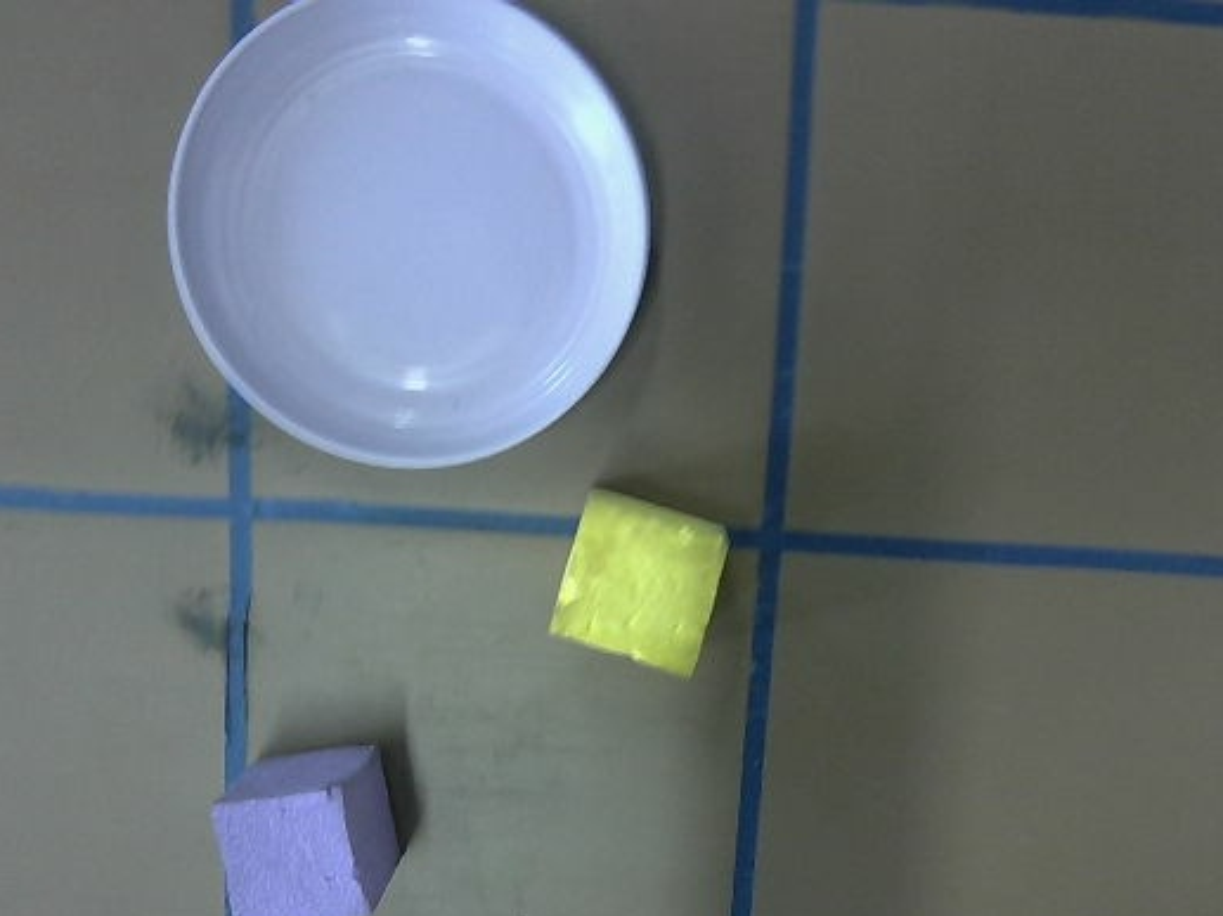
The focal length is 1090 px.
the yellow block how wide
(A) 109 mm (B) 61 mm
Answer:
(B)
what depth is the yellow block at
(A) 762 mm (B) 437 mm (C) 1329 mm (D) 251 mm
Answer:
(B)
